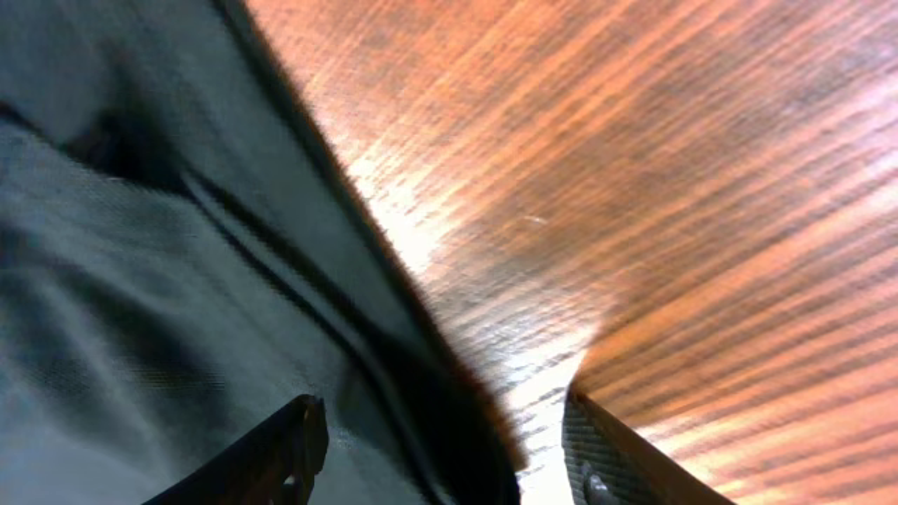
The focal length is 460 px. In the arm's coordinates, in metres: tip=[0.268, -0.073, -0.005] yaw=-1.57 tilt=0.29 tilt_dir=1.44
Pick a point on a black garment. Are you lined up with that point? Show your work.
Black garment: at (206, 299)
Going straight down, the gripper lands at: (451, 399)
Offset right in the picture ≈ -0.061 m
Offset up in the picture ≈ 0.016 m
Picture right, in the arm's axes = (cos(yaw), sin(yaw)) = (cos(-1.57), sin(-1.57)) = (0.001, -1.000)
Picture up, in the arm's axes = (-sin(yaw), cos(yaw)) = (1.000, 0.001)
Move = offset right · picture right + offset up · picture up = -0.061 · (0.001, -1.000) + 0.016 · (1.000, 0.001) = (0.016, 0.061) m
Goal = tip + move = (0.268, -0.073) + (0.016, 0.061) = (0.284, -0.012) m
Distance to move = √(0.016² + 0.061²) = 0.063 m
Lined up (within 0.02 m)? 0.063 ≥ 0.02, so no
